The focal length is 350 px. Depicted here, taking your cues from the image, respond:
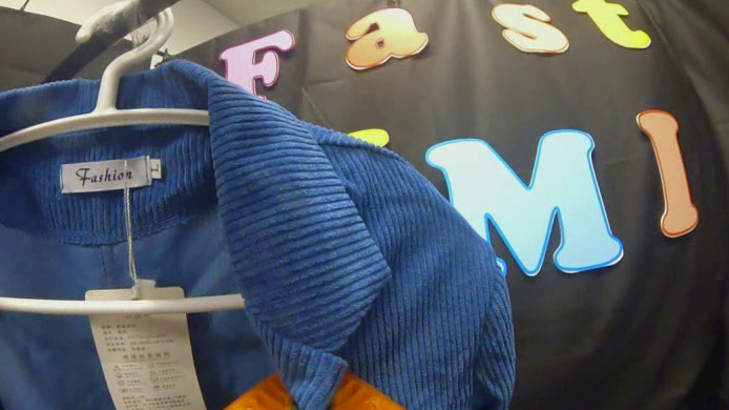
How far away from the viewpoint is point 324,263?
0.110 metres

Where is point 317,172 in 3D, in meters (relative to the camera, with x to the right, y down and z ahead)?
(-0.017, -0.013, 0.119)

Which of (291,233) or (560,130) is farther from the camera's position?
(560,130)

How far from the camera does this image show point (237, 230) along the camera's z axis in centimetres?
10.7

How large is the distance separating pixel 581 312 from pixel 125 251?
2.146 ft

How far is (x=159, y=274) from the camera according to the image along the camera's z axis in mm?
127

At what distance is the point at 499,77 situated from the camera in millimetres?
657

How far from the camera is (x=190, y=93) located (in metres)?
0.125

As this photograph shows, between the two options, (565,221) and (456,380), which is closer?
(456,380)

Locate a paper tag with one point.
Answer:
(151, 361)

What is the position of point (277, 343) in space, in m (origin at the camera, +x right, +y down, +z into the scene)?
(-0.029, 0.055, 0.106)

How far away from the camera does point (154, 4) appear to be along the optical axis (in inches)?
4.53

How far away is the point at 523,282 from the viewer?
530 mm

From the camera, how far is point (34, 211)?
0.103 metres

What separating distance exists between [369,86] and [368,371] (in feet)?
2.463

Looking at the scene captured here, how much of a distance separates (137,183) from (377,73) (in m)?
0.742

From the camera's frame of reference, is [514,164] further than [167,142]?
Yes

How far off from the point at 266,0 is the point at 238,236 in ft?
8.450
